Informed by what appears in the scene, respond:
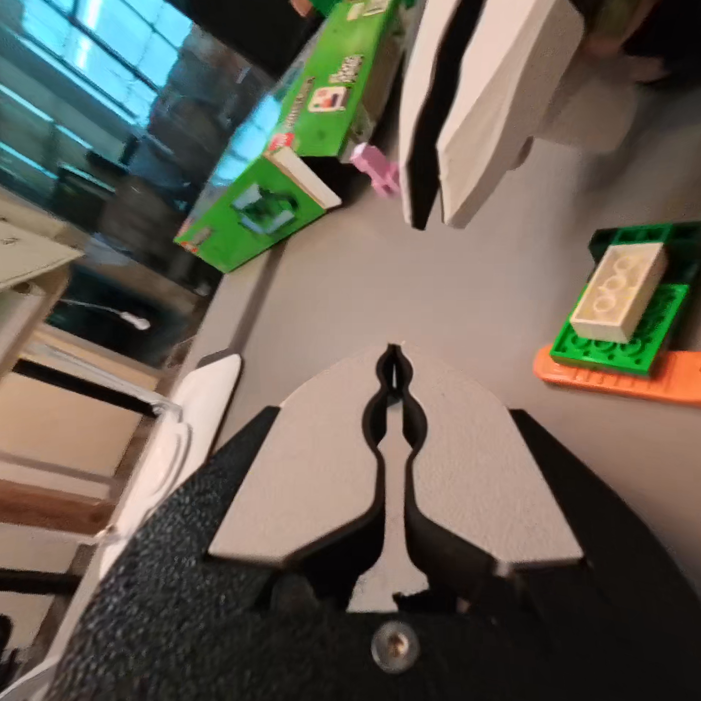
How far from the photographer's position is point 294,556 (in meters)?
0.063

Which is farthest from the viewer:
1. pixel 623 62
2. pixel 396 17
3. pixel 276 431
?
pixel 396 17

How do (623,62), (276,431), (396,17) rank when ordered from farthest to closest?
(396,17) > (623,62) > (276,431)

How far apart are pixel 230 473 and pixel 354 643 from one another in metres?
0.042

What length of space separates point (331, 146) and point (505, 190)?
0.589 ft

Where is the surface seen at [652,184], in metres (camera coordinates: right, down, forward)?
(0.119, -0.065, 0.147)

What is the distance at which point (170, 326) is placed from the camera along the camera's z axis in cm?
397.8

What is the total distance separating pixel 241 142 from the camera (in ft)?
1.616

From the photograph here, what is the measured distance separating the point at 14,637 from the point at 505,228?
13.583 feet

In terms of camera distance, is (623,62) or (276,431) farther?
(623,62)

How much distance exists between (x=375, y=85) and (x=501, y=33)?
31.5 centimetres

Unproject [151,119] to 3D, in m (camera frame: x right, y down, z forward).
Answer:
(-1.661, -1.940, 3.679)

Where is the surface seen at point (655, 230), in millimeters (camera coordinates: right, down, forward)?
(99, -38, 119)

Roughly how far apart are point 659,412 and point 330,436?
0.331ft

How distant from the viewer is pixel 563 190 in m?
0.181

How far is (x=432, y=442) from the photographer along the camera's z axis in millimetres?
83

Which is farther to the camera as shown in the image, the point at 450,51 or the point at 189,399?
the point at 189,399

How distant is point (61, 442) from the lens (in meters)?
3.215

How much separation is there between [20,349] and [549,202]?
1.336ft

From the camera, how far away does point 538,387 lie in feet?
0.471

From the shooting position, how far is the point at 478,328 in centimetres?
18.1

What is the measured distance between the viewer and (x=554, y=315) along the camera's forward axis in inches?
6.03
